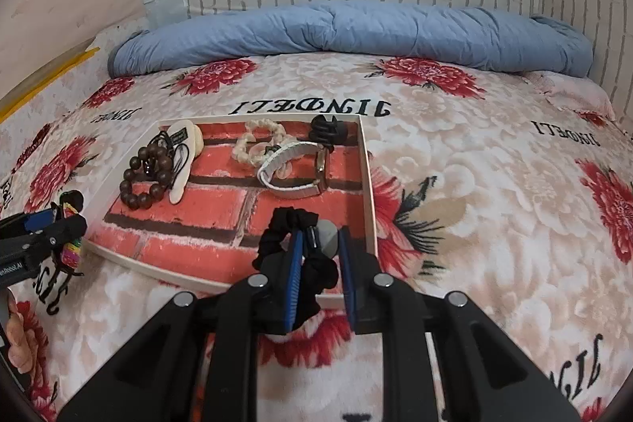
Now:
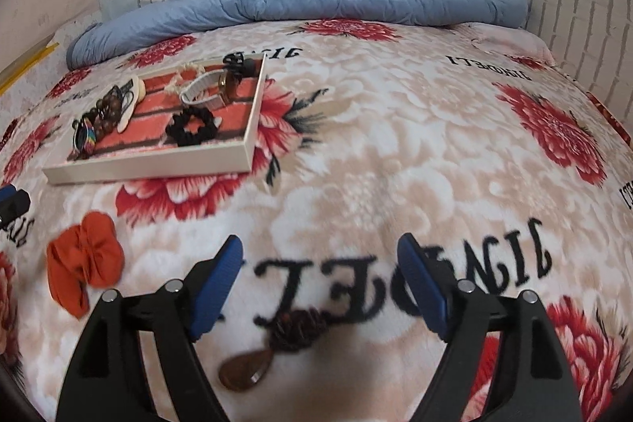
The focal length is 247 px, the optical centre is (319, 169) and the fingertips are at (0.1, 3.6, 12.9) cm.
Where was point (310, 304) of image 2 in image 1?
out of view
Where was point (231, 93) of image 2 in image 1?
[326, 175]
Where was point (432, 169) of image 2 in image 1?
[539, 299]
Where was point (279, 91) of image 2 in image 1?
[381, 175]
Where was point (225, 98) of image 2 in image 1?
[321, 186]
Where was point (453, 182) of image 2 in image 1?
[552, 309]
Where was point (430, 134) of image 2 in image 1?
[538, 252]
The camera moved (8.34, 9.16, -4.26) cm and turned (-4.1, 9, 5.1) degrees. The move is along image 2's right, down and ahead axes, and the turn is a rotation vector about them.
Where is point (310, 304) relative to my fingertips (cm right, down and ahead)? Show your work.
Match in image 1: out of view, so can't triangulate
Depth ~ 13.7 cm
Right of the camera ~ -0.6 cm
Down from the camera ~ 8.4 cm
Offset = (right, down, depth) - fingertips = (-0.6, 8.4, 13.7) - (0.1, 3.6, 12.9) = (-0.7, 4.8, 0.8) cm
Between the fingers? no
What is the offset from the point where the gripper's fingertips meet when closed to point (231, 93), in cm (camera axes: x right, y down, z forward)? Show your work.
Match in image 1: (326, 175)
Lens distortion: too large to triangulate
Depth ~ 30.1 cm
Right of the camera ~ -11.5 cm
Down from the camera ~ -10.0 cm
Offset = (right, down, depth) - fingertips = (-11.5, -10.0, 30.1) - (0.1, 3.6, 12.9) = (-11.6, -13.6, 17.2) cm
Between the fingers? no
